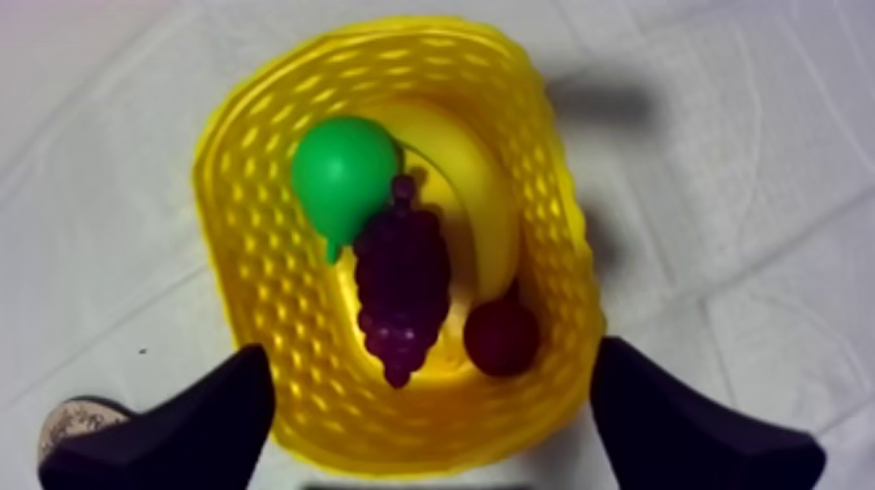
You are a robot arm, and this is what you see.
If the frame were rotated by one half-turn, where would the banana sit relative to the green pear, right or left? Left.
To slide the green pear horizontally in the image until it touches the banana, which way does the green pear move, left or right? Right.
